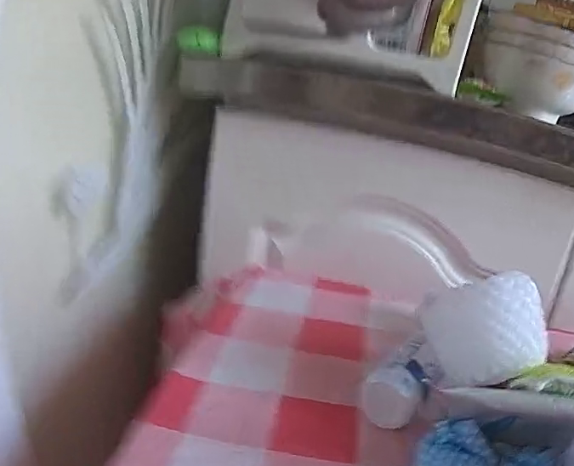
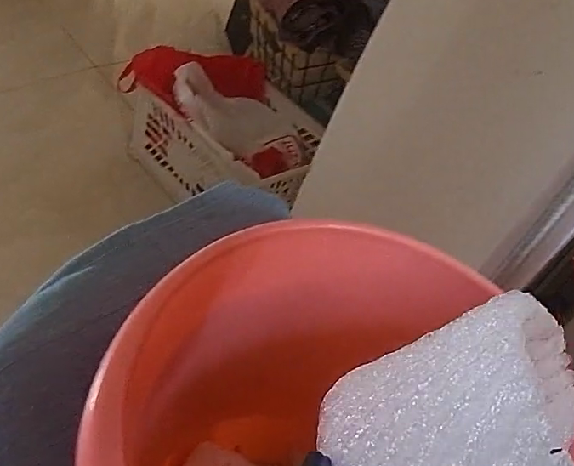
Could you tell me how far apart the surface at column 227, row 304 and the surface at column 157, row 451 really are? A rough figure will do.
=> They're about 11 cm apart.
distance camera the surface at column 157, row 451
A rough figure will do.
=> Roughly 28 cm.
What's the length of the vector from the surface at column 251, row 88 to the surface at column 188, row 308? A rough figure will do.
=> ~94 cm
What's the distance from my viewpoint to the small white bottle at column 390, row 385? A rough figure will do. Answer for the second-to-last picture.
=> The small white bottle at column 390, row 385 sits about 32 cm away.
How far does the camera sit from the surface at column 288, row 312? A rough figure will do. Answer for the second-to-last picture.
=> Roughly 46 cm.
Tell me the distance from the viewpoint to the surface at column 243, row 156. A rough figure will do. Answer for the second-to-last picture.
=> The surface at column 243, row 156 sits about 56 cm away.
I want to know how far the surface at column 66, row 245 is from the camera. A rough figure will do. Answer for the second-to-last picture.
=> The camera is 49 cm from the surface at column 66, row 245.
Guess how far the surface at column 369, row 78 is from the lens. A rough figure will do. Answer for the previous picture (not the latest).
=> Approximately 49 cm.
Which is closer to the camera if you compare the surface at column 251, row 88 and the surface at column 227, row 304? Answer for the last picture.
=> The surface at column 227, row 304, it seems.
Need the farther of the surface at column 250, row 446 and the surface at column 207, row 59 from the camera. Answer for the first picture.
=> My answer is the surface at column 207, row 59.
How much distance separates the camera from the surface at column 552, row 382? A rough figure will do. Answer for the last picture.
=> 10 cm, roughly.
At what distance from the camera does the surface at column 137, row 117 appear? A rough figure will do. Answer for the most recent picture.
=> Approximately 101 cm.
